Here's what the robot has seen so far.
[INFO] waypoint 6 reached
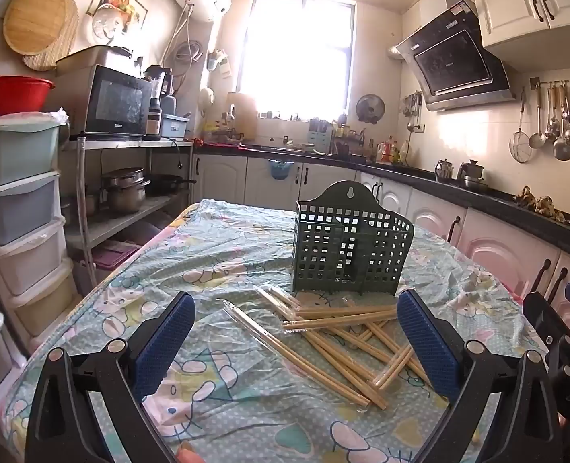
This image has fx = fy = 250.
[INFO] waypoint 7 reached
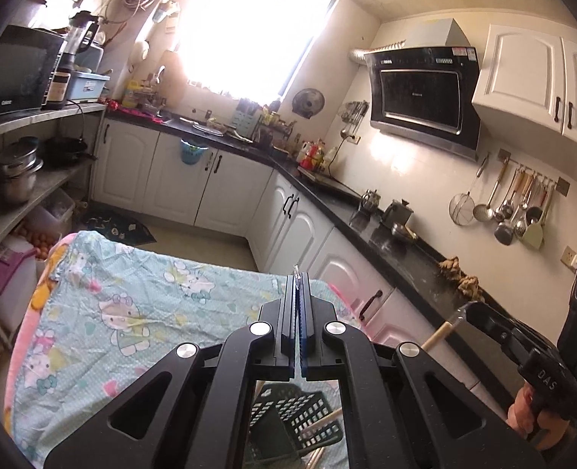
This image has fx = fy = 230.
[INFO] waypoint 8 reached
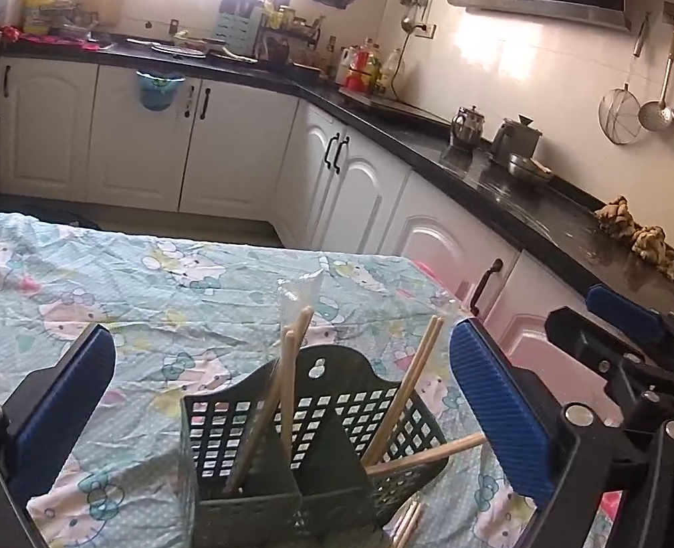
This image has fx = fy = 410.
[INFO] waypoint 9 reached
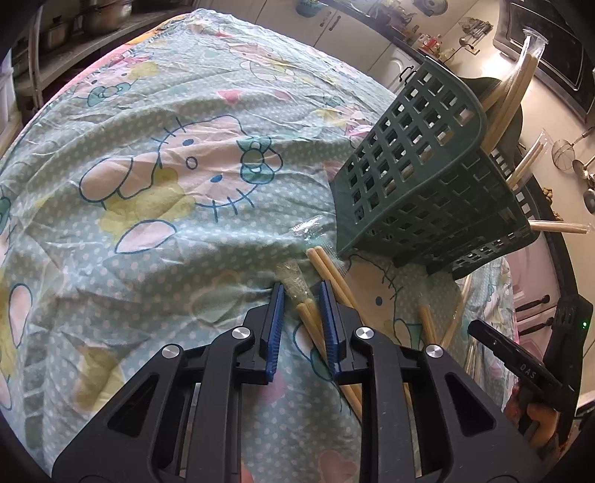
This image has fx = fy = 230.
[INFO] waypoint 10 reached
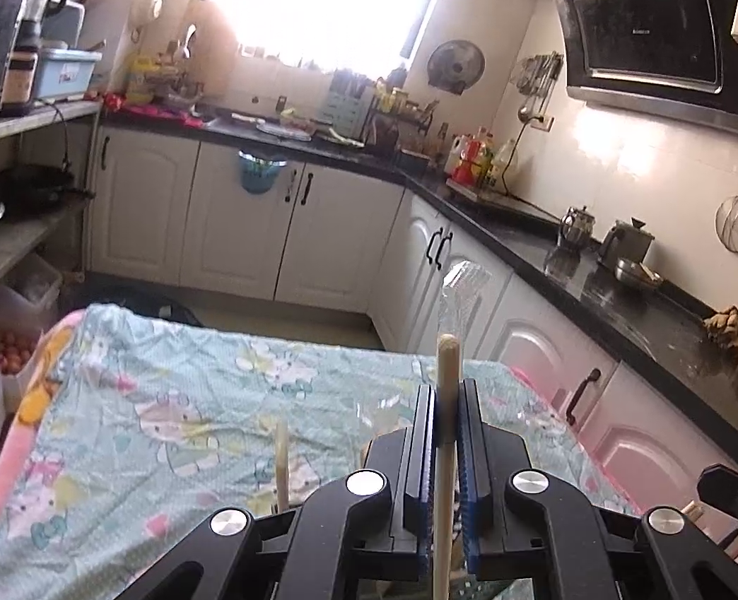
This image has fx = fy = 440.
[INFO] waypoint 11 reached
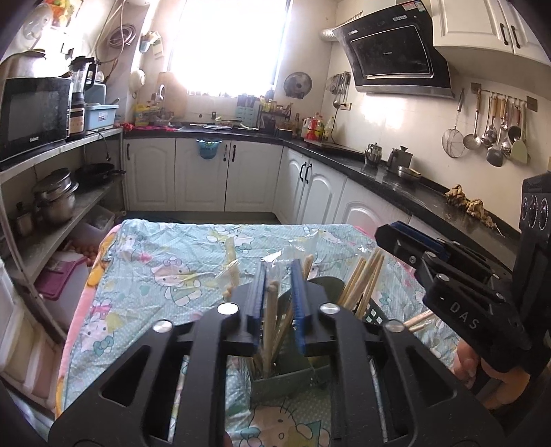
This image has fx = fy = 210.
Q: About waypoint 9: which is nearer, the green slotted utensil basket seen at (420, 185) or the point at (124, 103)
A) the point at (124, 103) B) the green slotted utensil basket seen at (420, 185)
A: B)
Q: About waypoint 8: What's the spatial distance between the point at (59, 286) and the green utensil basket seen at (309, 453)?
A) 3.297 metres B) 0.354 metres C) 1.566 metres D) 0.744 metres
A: B)
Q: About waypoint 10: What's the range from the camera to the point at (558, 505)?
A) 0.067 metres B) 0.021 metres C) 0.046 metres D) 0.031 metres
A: A)
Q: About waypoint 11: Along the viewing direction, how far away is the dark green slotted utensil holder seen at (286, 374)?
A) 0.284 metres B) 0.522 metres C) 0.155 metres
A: C)
